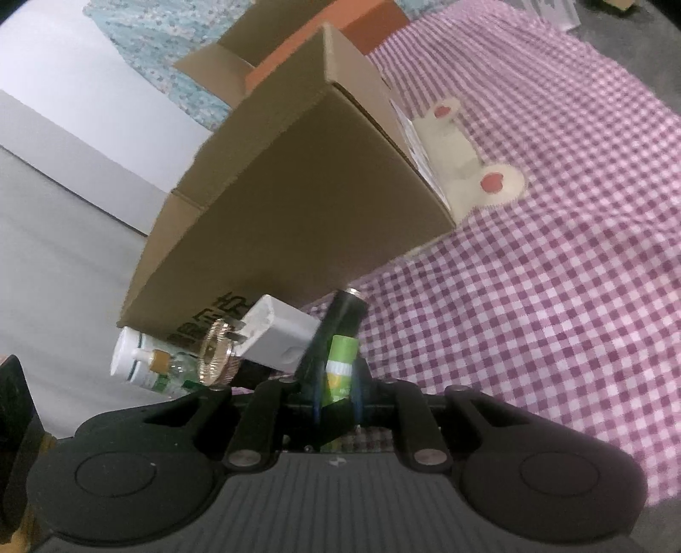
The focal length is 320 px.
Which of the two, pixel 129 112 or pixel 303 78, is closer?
pixel 303 78

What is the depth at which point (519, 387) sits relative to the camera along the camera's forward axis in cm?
12.1

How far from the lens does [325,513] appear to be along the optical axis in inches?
1.65

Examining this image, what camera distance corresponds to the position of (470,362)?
0.144m

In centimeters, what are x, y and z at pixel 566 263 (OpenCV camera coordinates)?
(11.0, -1.3, 12.6)

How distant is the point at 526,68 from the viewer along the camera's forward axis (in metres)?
0.186

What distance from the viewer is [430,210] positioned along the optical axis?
171mm

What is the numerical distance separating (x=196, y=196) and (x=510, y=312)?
1.362ft

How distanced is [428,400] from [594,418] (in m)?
0.079

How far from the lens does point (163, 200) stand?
1.019m

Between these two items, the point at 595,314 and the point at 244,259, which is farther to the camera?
the point at 244,259

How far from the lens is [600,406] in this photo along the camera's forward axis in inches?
3.57

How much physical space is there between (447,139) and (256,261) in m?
0.170

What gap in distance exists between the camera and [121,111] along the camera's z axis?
90.5 cm

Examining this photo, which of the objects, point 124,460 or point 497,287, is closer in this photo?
point 124,460

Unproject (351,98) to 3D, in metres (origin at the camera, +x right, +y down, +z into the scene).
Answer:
(0.005, -0.080, 0.115)

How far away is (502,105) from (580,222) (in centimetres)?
12.7

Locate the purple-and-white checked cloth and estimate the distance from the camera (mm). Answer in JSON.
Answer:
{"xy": [531, 298], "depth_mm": 134}
